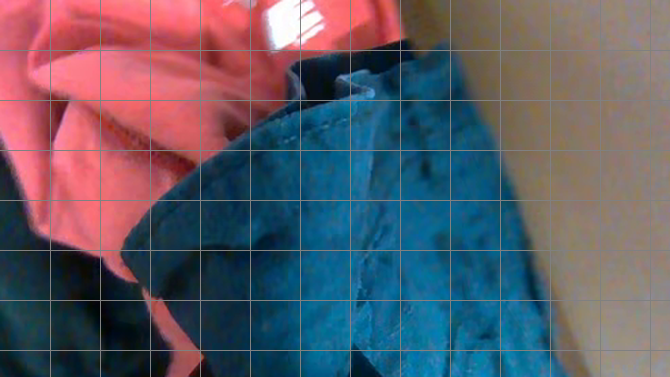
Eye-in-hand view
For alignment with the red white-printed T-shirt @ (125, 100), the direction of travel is left.
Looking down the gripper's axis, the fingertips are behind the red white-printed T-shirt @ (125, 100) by 2 inches.
